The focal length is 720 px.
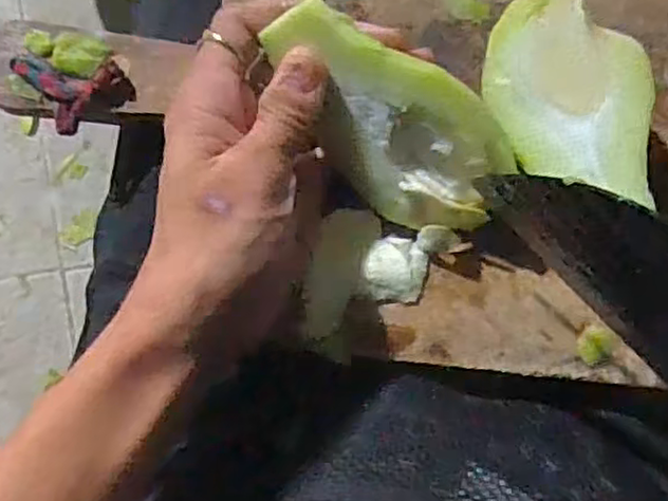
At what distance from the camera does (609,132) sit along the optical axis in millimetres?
300

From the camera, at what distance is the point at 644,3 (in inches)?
13.29

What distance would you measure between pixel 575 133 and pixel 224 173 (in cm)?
15.3

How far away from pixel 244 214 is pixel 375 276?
0.267ft

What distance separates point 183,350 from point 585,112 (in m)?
0.19

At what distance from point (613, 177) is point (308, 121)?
13.2cm

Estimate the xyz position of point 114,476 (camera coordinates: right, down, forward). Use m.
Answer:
(-0.079, 0.081, 0.260)

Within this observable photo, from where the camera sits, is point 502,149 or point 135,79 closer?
point 502,149

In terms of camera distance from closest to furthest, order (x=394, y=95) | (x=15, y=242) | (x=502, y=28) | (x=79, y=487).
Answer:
(x=79, y=487) → (x=394, y=95) → (x=502, y=28) → (x=15, y=242)

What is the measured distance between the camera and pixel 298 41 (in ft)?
0.90

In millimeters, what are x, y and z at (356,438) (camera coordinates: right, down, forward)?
(10, 78, 295)

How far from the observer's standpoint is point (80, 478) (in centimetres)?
25.2

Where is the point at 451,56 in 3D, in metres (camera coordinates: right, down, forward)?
(0.055, -0.091, 0.335)

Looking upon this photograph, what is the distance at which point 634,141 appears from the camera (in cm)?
29.9

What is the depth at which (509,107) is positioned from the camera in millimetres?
311

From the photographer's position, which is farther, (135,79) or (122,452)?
(135,79)

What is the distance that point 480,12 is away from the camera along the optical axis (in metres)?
0.34

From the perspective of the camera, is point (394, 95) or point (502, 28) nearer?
point (394, 95)

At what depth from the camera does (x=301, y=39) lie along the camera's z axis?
10.76 inches

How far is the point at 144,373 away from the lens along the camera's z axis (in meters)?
0.26

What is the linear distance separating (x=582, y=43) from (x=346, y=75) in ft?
0.34

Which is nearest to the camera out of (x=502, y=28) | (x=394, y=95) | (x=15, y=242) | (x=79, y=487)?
(x=79, y=487)

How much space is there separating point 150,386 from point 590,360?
190 mm
